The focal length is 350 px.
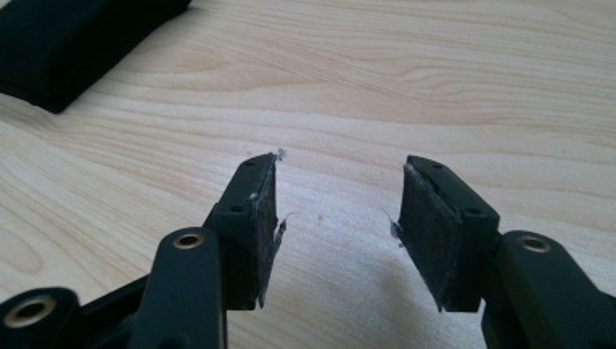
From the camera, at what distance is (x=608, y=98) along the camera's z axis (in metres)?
0.150

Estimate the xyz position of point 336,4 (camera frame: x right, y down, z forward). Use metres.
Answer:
(0.018, -0.107, 0.218)

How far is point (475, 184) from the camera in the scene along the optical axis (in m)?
0.133

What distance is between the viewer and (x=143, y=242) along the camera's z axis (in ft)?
0.444

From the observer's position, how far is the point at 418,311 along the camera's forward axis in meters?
0.110

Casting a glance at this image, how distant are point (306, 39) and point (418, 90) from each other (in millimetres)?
74

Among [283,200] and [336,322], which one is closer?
[336,322]

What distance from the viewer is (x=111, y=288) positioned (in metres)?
0.125

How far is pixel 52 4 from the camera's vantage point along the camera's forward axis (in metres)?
0.188

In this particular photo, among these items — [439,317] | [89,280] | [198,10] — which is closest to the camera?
[439,317]

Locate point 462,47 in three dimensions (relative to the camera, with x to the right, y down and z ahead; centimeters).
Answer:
(8.1, -6.7, 18.1)

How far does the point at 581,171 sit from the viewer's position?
5.18 inches

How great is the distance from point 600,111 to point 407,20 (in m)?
0.106

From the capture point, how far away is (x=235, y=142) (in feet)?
0.525

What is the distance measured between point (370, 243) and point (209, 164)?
0.253ft

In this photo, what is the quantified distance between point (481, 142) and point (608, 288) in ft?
0.213

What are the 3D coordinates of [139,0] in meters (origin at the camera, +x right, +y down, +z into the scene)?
(-0.097, -0.100, 0.200)

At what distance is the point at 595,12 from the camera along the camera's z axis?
0.186m

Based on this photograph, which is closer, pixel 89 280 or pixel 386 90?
pixel 89 280

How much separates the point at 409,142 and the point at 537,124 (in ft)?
0.180

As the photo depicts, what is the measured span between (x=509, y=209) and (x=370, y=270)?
56 mm

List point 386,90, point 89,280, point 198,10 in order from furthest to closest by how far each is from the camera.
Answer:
point 198,10
point 386,90
point 89,280

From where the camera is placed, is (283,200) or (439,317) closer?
(439,317)
